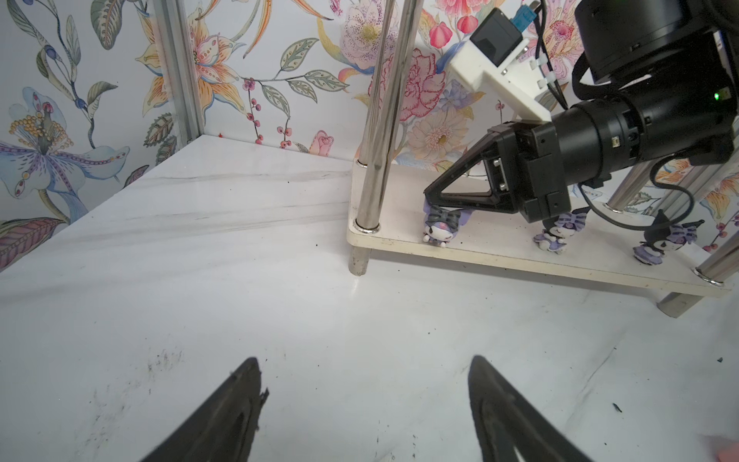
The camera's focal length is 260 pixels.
the spot at 152,141 depth (from camera): 48.5 centimeters.
the corner figurine near 440,231 depth: 27.4 centimeters.
distance to the spot at 260,147 minus distance to the spot at 422,417: 33.3 centimeters.
greater camera distance (the spot at 85,114, the spot at 555,118): The spot at 85,114.
nearer item, the spot at 591,139 vs the spot at 335,91: The spot at 591,139.
